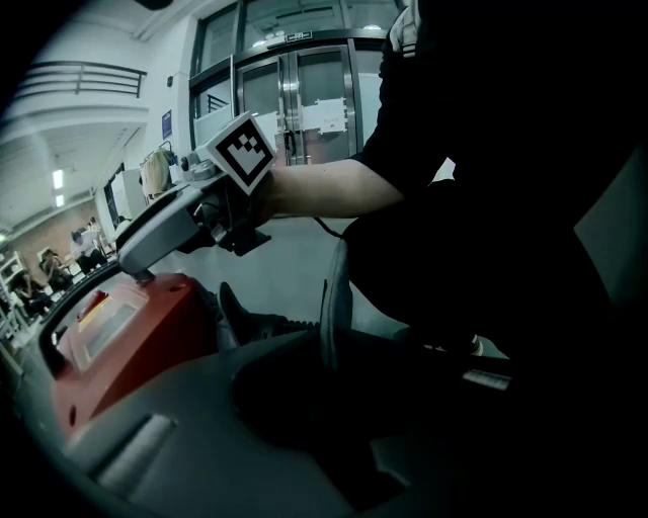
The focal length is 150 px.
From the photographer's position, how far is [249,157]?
13.7cm

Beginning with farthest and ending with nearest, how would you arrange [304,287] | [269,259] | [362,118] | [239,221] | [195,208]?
[362,118]
[269,259]
[304,287]
[239,221]
[195,208]

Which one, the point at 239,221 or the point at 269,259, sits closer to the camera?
the point at 239,221

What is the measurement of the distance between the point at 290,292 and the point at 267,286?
147 mm

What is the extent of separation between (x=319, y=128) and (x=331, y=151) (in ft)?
1.054

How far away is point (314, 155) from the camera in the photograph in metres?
1.718

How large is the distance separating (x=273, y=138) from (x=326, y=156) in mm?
736

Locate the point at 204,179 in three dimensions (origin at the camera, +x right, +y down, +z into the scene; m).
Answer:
(-0.126, -0.082, 0.127)

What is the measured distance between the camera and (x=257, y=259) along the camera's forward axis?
1.097m

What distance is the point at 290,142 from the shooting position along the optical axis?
5.407ft

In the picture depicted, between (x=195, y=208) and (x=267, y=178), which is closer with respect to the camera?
(x=195, y=208)

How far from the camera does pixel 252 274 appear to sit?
3.041 feet

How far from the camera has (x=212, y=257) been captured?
46.25 inches

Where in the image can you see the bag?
[333, 304]

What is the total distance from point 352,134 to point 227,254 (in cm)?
189.2

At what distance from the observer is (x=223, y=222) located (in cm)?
16.0

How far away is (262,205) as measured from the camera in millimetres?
202

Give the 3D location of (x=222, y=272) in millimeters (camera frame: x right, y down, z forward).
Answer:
(-715, 113, 961)
